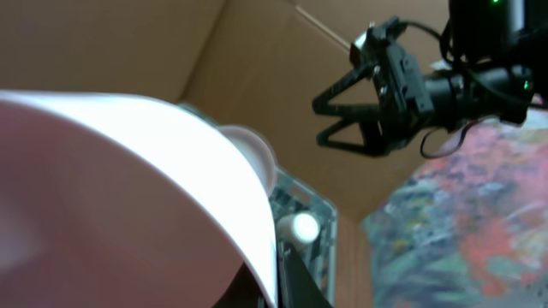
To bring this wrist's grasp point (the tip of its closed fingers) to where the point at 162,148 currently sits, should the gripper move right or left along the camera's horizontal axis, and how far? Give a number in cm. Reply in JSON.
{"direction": "left", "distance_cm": 2.6}

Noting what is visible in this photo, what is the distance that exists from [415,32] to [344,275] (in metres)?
0.67

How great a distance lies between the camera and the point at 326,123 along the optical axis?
0.88 meters

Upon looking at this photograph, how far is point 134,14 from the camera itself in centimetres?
55.6

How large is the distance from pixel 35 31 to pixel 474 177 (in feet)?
3.52

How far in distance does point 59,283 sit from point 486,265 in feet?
3.73

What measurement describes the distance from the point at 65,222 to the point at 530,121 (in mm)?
1010

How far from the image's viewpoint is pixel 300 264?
0.07m

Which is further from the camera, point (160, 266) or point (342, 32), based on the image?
point (342, 32)

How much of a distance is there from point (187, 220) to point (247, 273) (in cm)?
5.4

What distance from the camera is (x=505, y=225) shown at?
0.84 m

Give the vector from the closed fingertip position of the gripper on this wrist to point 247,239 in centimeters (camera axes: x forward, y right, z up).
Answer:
(-2.7, -0.6, 1.3)

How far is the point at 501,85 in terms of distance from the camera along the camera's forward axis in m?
0.25

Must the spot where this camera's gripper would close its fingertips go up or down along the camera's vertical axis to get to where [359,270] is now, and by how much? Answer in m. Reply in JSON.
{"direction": "down", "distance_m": 0.278}

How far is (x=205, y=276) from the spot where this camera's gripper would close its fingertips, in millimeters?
40

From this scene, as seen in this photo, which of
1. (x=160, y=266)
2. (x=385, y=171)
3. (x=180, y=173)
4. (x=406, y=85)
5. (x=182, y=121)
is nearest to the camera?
(x=180, y=173)

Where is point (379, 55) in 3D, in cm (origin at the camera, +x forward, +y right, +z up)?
(24.6, 9.3, 8.9)

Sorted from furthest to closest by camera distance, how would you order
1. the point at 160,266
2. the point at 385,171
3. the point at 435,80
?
the point at 385,171, the point at 435,80, the point at 160,266

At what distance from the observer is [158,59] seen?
714 mm

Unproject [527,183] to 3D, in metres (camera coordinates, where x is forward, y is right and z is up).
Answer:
(0.792, 0.728, -0.083)

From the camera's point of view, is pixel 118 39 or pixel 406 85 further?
pixel 118 39

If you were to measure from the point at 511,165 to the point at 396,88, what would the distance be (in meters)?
0.81

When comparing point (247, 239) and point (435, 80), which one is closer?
point (247, 239)

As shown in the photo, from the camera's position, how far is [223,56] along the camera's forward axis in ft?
2.97

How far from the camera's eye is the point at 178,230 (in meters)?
0.12

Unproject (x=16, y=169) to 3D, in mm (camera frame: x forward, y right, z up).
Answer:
(96, -90, -5)

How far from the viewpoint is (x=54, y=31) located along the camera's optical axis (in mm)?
440
